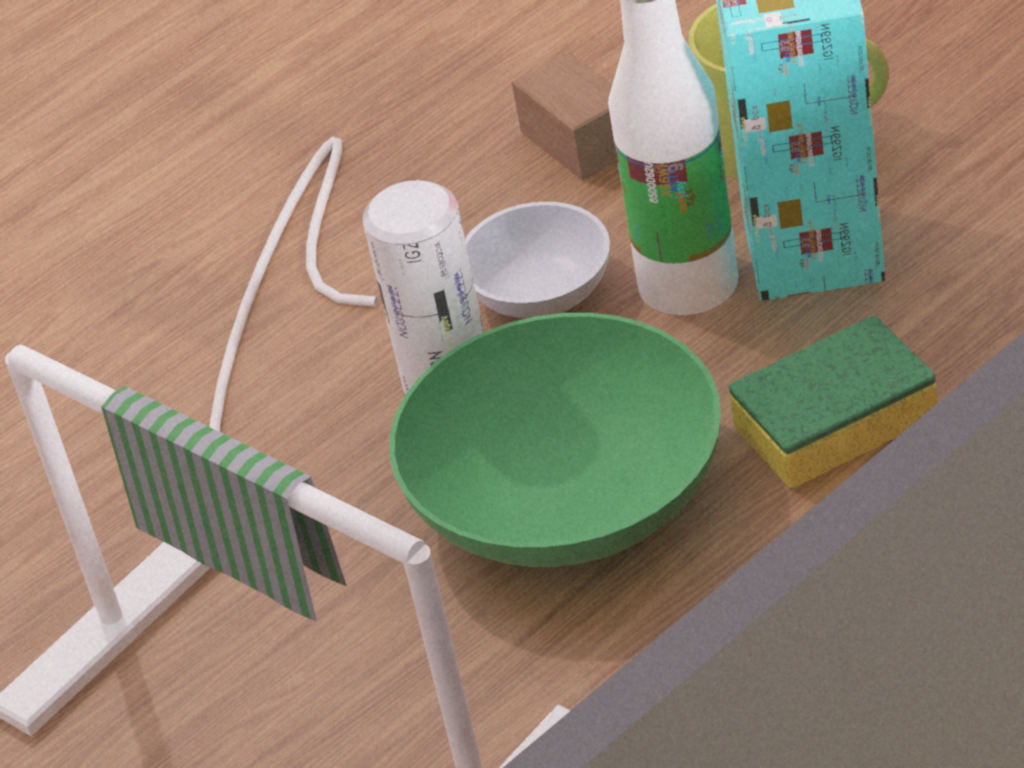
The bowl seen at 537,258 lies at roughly 1.76m from the camera.
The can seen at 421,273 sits 1.60m from the camera.
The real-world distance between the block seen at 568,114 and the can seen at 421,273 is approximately 0.23m.
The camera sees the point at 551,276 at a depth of 1.74m.
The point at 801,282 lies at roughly 1.70m from the camera.
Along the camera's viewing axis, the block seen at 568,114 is 1.79m out.
